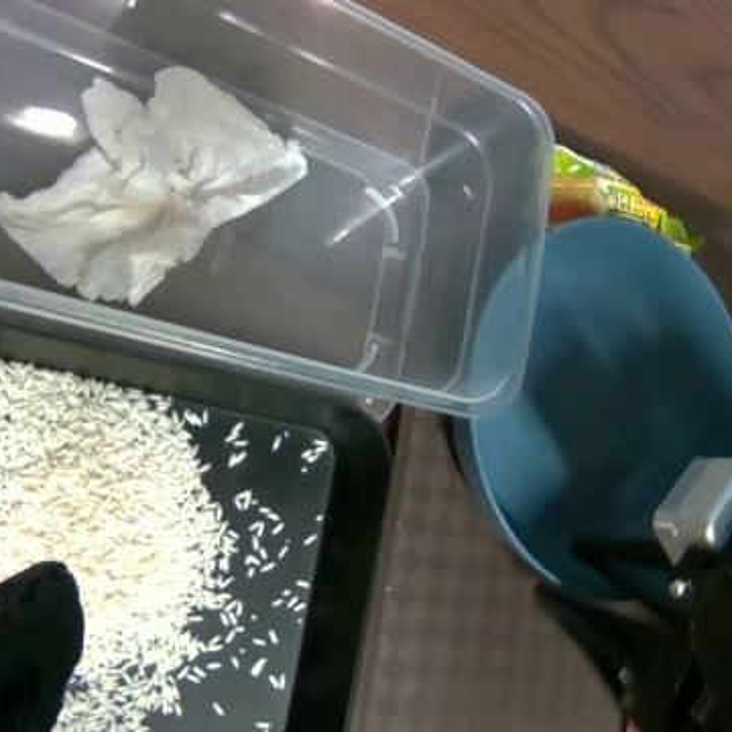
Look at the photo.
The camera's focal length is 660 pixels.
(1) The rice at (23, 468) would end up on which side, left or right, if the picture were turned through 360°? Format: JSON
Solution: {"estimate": "left"}
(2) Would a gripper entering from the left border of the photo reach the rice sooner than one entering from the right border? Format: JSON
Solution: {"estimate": "yes"}
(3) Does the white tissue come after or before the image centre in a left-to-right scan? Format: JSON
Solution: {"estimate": "before"}
